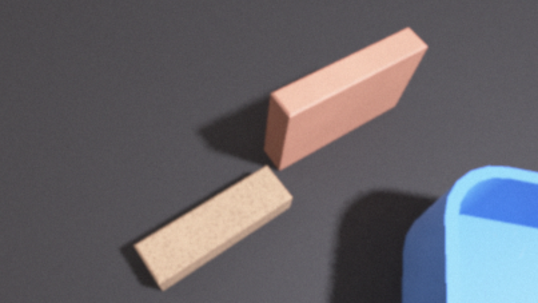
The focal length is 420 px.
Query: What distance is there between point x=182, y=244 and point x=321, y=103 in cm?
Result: around 7.2 cm
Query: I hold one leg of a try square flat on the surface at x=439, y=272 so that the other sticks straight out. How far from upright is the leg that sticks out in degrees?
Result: around 89°
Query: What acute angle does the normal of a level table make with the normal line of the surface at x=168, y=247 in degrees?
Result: around 0°
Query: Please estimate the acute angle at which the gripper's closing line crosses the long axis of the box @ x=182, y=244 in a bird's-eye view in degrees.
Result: around 36°
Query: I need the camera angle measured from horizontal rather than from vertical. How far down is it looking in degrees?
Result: around 60°
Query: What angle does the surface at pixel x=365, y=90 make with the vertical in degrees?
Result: around 0°
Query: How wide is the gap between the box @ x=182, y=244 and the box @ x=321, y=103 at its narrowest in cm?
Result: around 0.7 cm
